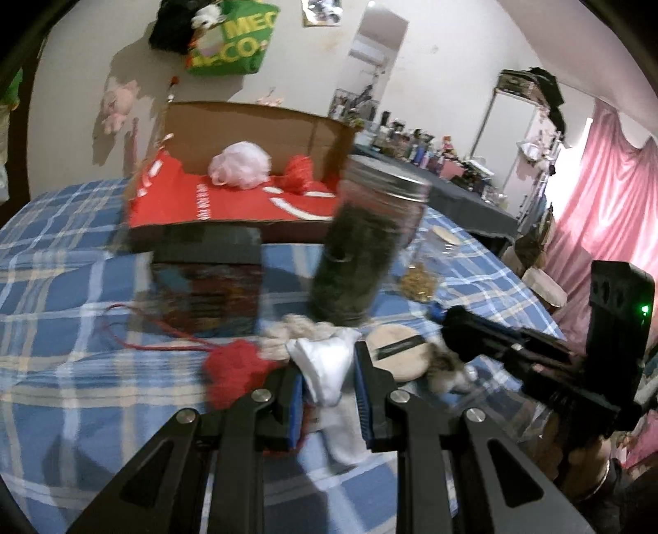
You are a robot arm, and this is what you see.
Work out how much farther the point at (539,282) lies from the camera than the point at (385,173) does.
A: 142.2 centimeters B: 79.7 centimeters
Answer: A
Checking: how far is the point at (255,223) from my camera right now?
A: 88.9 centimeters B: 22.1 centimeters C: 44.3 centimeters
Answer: B
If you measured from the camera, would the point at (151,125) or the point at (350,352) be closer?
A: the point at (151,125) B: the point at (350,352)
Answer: B
